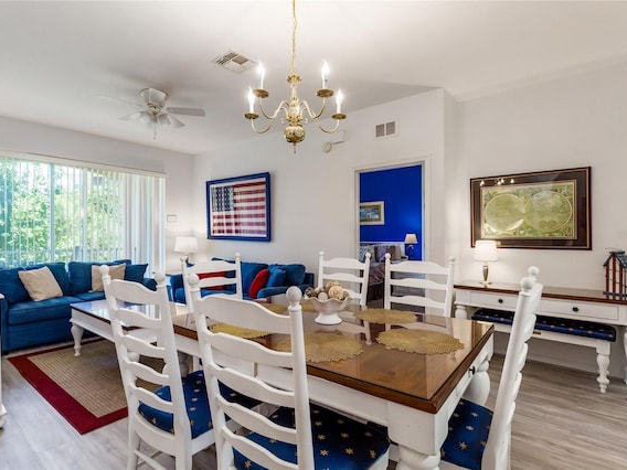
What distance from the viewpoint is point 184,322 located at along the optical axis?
5.64ft

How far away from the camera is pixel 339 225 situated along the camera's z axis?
4082 mm

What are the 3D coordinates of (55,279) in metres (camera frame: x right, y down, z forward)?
(-3.19, 0.55, 4.10)

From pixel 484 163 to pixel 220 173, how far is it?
3.88 metres

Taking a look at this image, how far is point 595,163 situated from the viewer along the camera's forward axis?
2.96 metres

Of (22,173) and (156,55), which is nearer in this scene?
(156,55)

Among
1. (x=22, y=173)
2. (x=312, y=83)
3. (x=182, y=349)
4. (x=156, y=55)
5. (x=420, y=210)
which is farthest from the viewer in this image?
(x=420, y=210)

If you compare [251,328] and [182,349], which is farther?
[182,349]

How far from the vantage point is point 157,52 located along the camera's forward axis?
2597 mm

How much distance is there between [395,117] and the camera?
143 inches

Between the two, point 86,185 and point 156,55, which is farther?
point 86,185

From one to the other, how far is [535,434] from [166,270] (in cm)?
527

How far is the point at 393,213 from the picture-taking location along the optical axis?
6.15 m

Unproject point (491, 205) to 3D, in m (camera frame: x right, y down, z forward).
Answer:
(1.76, -0.29, 3.42)

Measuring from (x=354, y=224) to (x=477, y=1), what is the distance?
2328 mm

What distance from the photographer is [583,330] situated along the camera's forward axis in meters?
2.64

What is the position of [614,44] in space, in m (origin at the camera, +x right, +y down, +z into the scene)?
(2.28, -1.45, 2.65)

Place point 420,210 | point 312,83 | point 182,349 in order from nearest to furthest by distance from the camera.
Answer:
1. point 182,349
2. point 312,83
3. point 420,210

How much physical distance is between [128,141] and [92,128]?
2.23ft

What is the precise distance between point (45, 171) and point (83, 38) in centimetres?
284

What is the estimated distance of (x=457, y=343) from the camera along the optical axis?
1.47 meters

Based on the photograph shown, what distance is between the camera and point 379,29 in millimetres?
2365

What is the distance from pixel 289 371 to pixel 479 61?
9.48 feet
